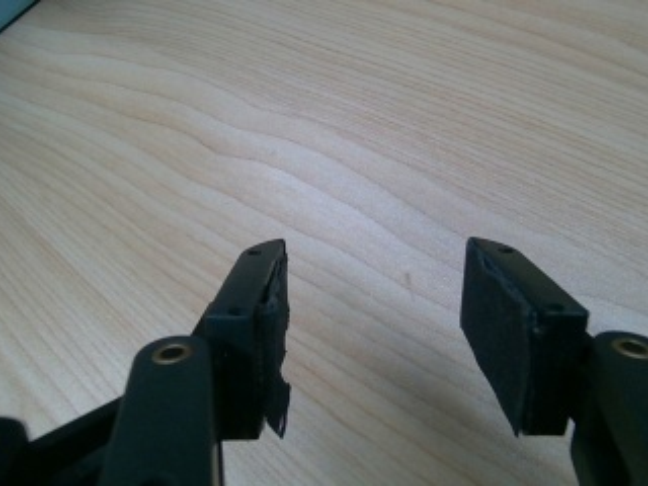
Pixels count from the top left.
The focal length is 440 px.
What is the depth value of the spot at pixel column 327, row 434? Tell me briefly.
=> It's 12.5 cm away.
Distance between the spot at pixel column 191, row 63 and the spot at pixel column 355, row 412 please
Tell me briefly.
=> 17.7 cm
Could you work out the distance between the spot at pixel column 553, row 256 and the spot at pixel column 327, row 434? Tell me briefly.
=> Looks like 9.0 cm.
